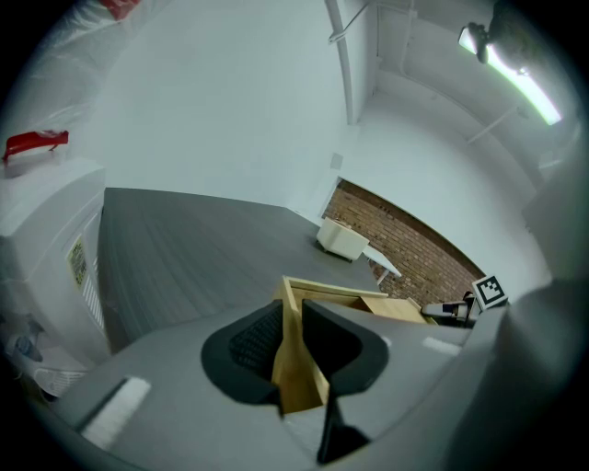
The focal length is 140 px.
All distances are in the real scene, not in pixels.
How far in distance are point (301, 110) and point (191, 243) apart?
0.946 m

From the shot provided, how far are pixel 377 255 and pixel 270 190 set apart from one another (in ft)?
4.079

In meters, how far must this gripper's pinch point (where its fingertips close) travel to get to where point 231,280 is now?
0.140

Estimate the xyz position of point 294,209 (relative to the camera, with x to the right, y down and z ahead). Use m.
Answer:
(0.052, -0.293, 1.463)

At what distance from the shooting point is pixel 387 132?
1.399 m

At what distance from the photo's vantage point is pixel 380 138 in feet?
4.780

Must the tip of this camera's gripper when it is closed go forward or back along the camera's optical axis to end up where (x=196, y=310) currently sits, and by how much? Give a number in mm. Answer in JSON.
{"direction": "forward", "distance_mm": 23}

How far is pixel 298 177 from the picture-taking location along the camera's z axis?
1157mm

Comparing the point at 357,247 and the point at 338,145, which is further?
the point at 338,145

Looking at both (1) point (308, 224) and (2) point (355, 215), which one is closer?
(1) point (308, 224)

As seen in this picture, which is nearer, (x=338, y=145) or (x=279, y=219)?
(x=279, y=219)

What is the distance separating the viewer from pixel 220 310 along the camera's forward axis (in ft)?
0.493

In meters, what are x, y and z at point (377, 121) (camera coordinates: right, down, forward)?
(1.220, -1.603, 1.421)

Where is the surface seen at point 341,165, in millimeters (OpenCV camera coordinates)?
(679, -942, 1650)

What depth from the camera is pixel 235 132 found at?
470mm

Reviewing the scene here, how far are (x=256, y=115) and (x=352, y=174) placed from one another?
158.5 cm

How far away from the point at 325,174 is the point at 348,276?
162.7 centimetres

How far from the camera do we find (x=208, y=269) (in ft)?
0.659

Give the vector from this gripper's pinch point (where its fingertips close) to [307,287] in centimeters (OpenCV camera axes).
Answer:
(1.1, 0.1, 3.4)

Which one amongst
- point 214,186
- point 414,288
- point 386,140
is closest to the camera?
point 214,186

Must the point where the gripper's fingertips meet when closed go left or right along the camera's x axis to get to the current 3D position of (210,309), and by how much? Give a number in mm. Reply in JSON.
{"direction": "left", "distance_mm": 104}

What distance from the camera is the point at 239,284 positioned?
206mm

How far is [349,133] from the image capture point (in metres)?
1.575

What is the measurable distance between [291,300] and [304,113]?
3.426 ft

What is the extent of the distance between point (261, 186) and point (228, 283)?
0.731 metres

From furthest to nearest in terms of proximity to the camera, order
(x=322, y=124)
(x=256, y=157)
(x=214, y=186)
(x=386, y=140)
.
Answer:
1. (x=386, y=140)
2. (x=322, y=124)
3. (x=256, y=157)
4. (x=214, y=186)

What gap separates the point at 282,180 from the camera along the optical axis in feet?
3.218
